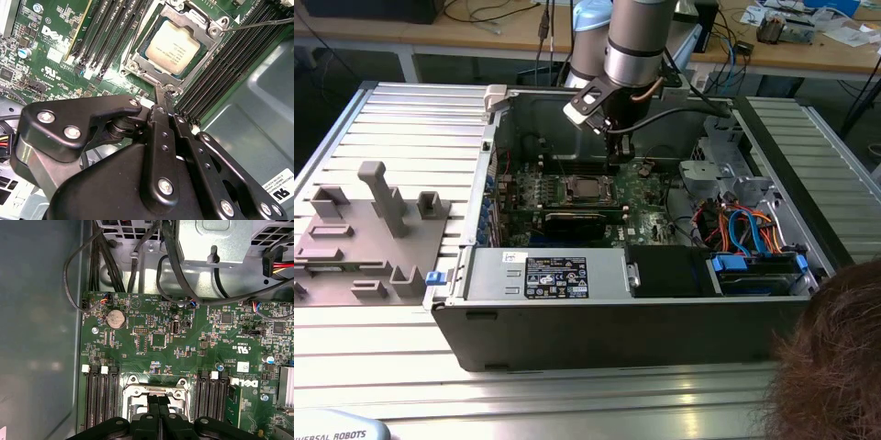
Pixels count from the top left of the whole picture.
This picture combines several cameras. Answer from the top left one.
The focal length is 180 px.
In camera coordinates, the thin metal locking lever near x=259, y=24 has a depth of 13.4 cm.
The straight-line distance between the thin metal locking lever near x=259, y=24 and the cpu cover near x=209, y=47 is 4.3 cm.
The estimated depth of the cpu cover near x=209, y=47 from the camera is 16.8 cm.
